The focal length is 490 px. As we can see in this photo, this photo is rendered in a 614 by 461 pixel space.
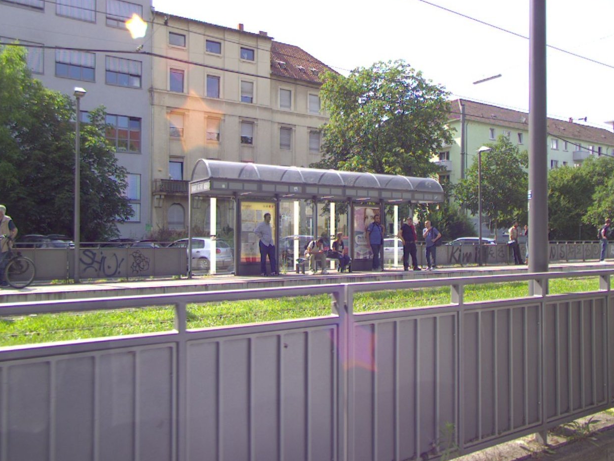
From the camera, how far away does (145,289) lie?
10464 millimetres

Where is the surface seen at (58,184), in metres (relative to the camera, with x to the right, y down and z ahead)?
(-10.91, -1.95, 21.12)

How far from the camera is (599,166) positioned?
4736 cm

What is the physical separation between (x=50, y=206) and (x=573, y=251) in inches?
956

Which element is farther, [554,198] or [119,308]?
[554,198]

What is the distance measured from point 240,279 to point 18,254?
481cm

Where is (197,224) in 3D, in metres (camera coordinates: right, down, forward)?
(-8.92, -0.51, 39.67)

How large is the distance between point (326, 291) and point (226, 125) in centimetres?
3130

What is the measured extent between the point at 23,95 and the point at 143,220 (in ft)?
42.1

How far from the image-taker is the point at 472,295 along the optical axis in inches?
447

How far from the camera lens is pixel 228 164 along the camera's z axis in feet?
135

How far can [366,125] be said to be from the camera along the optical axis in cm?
3798

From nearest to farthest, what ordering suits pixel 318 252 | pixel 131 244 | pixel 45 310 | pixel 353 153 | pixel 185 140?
pixel 45 310, pixel 131 244, pixel 318 252, pixel 353 153, pixel 185 140

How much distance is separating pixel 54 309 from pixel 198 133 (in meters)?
32.0

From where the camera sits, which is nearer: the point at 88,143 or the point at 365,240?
the point at 365,240

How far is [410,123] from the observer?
35144 mm

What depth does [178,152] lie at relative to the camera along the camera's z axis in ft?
128

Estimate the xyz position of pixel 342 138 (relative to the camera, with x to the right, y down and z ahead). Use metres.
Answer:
(2.32, -5.90, 32.73)

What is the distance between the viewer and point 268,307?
907cm

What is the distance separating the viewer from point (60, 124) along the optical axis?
75.7 ft

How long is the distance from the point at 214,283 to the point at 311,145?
36369 mm

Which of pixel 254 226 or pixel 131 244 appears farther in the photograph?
pixel 254 226

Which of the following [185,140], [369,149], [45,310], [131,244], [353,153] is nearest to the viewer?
[45,310]
